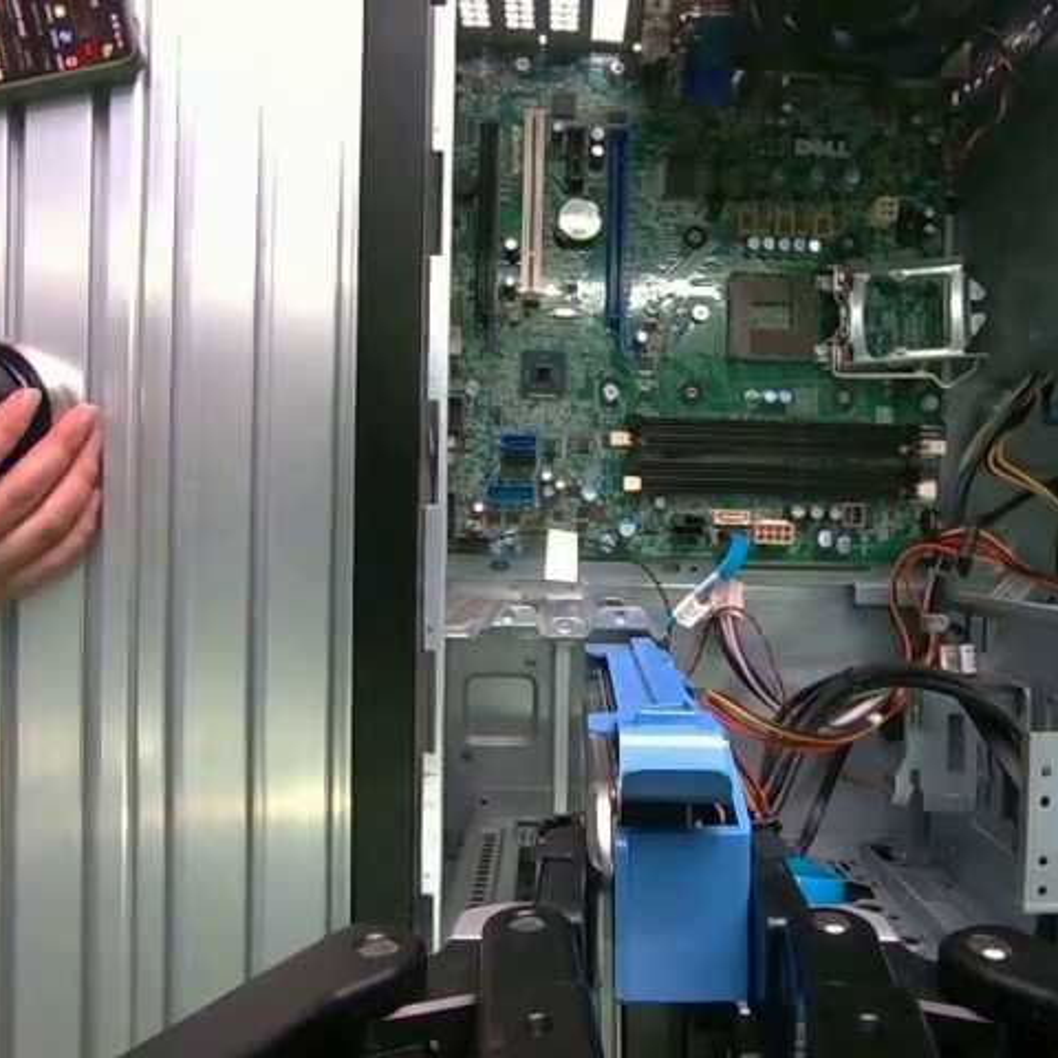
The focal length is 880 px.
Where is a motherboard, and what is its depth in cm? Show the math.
Pixel: (653, 402)
Endpoints: (693, 555), (703, 101)
Span in pixels = √((703 − 693)² + (555 − 101)²) = 454 px
Physical span ≈ 21.9 cm
Depth = focal length × physical span / span in pixels = 880 × 21.9 / 454 = 42.4 cm
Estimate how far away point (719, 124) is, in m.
0.417
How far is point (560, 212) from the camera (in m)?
0.409
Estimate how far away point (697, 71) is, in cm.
40.7
